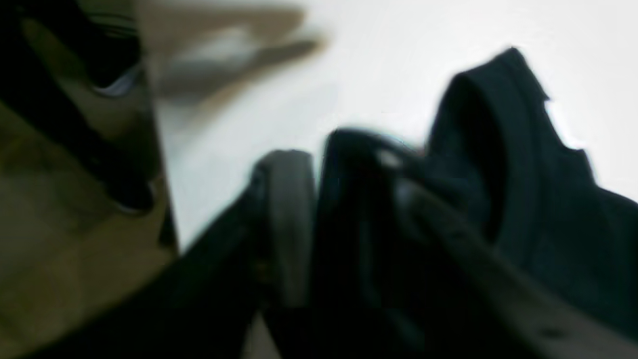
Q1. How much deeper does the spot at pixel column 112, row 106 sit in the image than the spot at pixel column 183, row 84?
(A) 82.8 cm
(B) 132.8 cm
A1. A

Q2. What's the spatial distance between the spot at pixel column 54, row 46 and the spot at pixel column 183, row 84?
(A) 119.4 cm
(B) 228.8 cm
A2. A

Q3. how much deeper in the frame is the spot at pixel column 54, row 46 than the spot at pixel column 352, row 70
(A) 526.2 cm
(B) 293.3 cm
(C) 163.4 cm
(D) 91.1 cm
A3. D

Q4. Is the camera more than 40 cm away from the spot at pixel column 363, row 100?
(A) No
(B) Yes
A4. A

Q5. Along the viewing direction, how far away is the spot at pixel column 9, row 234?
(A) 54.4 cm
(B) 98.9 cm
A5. B

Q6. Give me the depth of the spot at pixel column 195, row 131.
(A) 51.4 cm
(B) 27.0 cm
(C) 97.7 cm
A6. B

